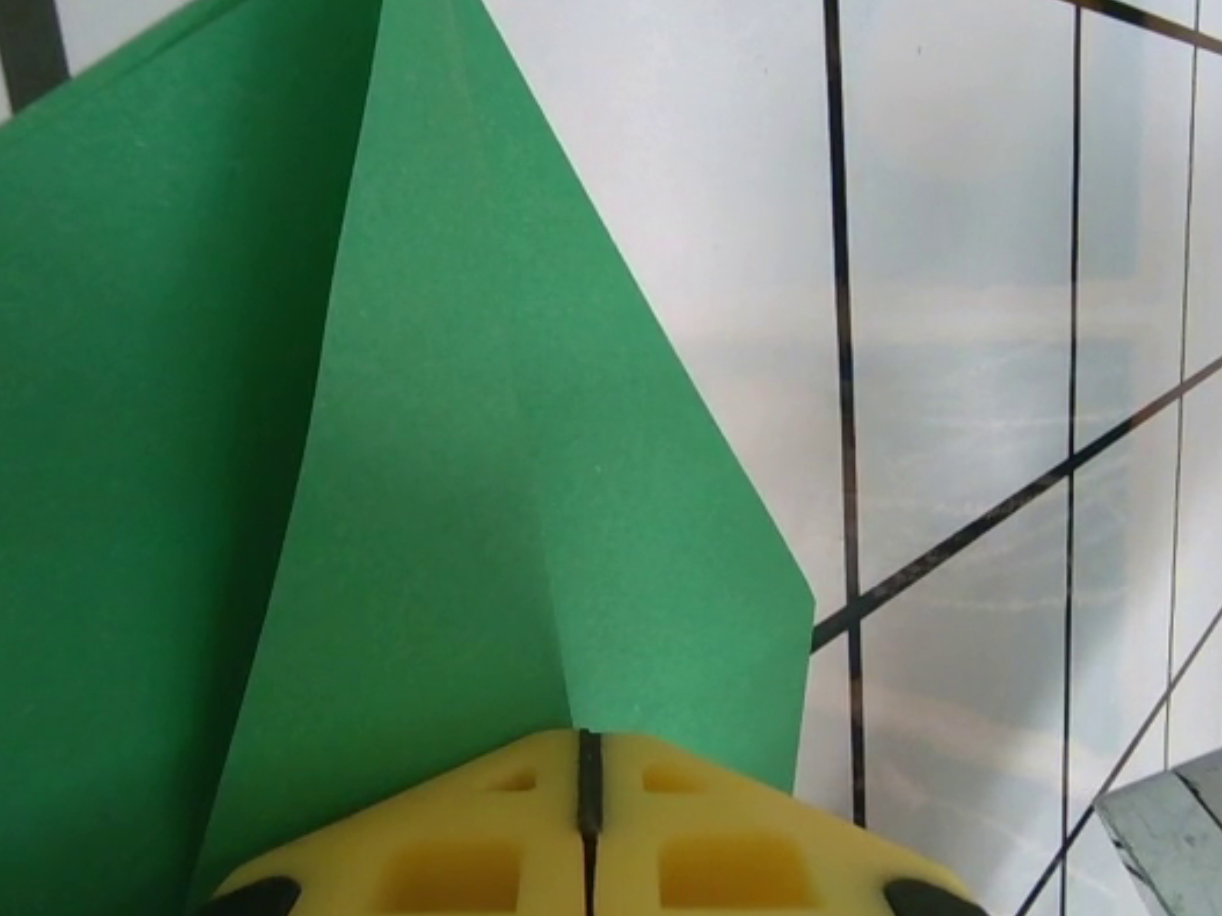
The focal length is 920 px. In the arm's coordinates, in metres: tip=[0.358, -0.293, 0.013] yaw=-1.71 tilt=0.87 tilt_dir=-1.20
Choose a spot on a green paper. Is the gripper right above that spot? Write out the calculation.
Green paper: at (119, 462)
Where the gripper would land: (555, 762)
Error right in the image ≈ -0.042 m
Error up in the image ≈ 0.035 m
Image right, in the arm's axes = (cos(yaw), sin(yaw)) = (cos(-1.71), sin(-1.71)) = (-0.139, -0.990)
Image up, in the arm's axes = (-sin(yaw), cos(yaw)) = (0.990, -0.139)
Move = error right × image right + error up × image up = -0.042 × (-0.139, -0.990) + 0.035 × (0.990, -0.139) = (0.040, 0.037) m
New position = tip + move = (0.358, -0.293) + (0.040, 0.037) = (0.398, -0.256) m
Distance to move = √(0.040² + 0.037²) = 0.054 m
Lined up (within 0.02 m)? 0.054 ≥ 0.02, so no
